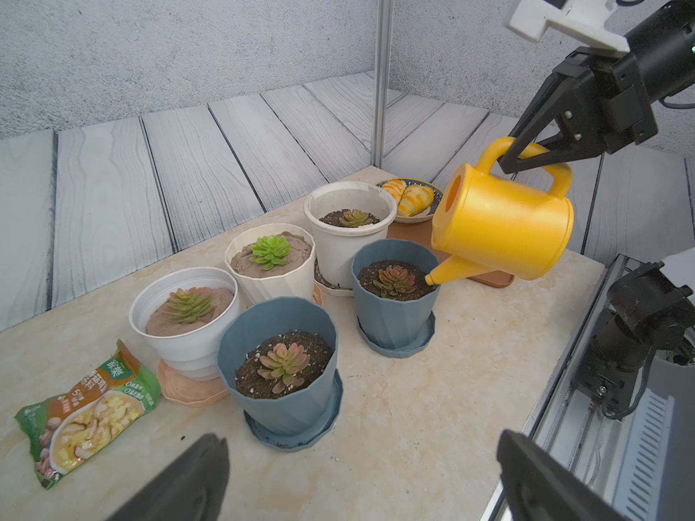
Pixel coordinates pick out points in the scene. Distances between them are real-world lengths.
The distance separating the spot at pixel <690, 499> and the spot at pixel <559, 15> is roughly 510 millimeters.
The distance separating the spot at pixel <220, 353> and the spot at pixel <620, 499> is roughly 492 millimeters.
The distance separating the spot at pixel <174, 363> and the spot at pixel <382, 362> is roughly 292 millimeters.
Between the spot at pixel <174, 363> and the spot at pixel <220, 353>, the object deeper in the scene is the spot at pixel <174, 363>.
The spot at pixel <382, 362> appears at a camera distance of 450 millimeters.
From the camera, the spot at pixel <690, 499> is more distant than the spot at pixel <559, 15> by 95 millimeters.
The spot at pixel <627, 51> has a depth from the camera of 218 millimeters.
